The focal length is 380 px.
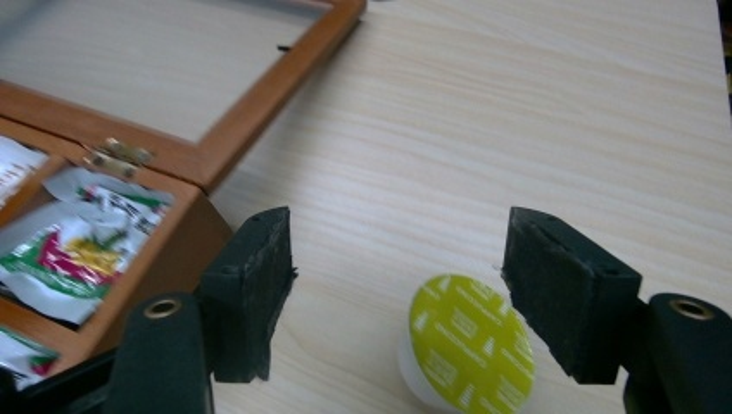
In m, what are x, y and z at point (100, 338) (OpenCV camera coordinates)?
(-0.088, 0.044, 0.123)

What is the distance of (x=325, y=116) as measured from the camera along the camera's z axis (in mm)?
236

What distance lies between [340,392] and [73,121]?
17.4cm

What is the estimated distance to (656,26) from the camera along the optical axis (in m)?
0.271

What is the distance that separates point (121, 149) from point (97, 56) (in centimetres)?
15.6

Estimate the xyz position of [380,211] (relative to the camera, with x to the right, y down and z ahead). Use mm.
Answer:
(8, 3, 204)

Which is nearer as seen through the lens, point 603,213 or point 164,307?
point 164,307

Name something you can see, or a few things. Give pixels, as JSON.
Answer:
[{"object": "pod", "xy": [466, 342]}]

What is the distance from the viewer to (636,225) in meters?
0.196

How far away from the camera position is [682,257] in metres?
0.187

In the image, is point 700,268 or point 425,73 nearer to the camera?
point 700,268

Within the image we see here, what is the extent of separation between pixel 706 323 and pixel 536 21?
0.278 m

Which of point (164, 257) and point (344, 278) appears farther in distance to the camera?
point (344, 278)

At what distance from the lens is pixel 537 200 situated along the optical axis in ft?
0.672

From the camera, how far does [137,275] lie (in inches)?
5.23

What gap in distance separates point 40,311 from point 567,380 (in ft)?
0.679

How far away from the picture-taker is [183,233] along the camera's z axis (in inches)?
5.88

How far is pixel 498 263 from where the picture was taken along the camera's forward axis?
0.188 meters
